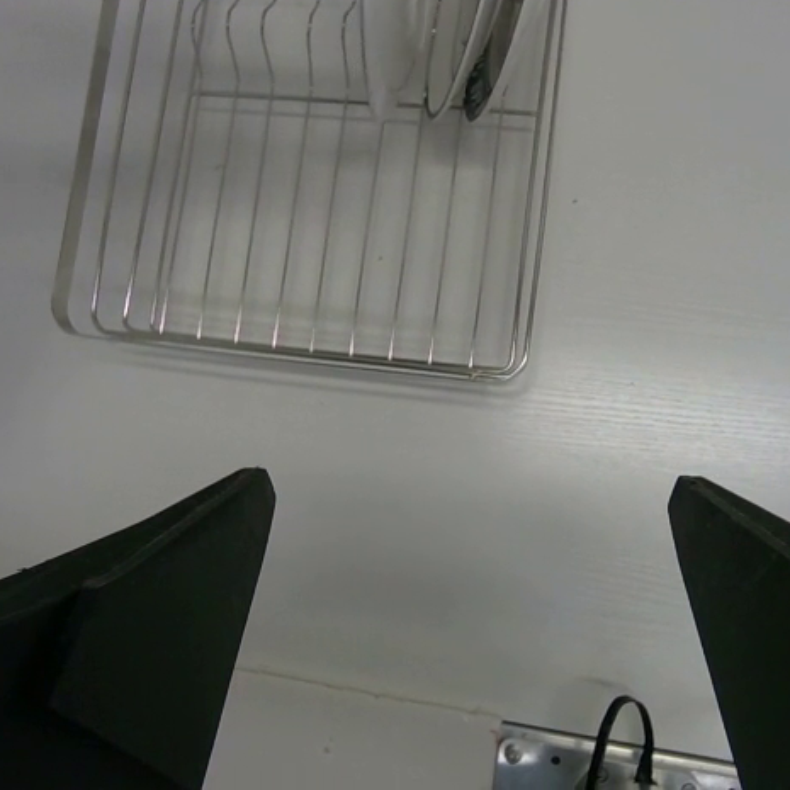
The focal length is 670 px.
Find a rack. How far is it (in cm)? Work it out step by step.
Position in the image: (259, 220)
Opposite edges: (82, 136), (547, 181)
Apparent size = sqrt((547 - 82)^2 + (181 - 136)^2) = 467 px
True size ≈ 38.8 cm
Distance = focal length * true size / apparent size = 670 * 38.8 / 467 = 55.7 cm
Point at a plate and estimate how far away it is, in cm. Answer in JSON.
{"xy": [468, 26], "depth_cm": 38.6}
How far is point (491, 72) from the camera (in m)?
0.40
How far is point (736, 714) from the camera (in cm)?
11.3
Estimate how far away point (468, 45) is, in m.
0.39
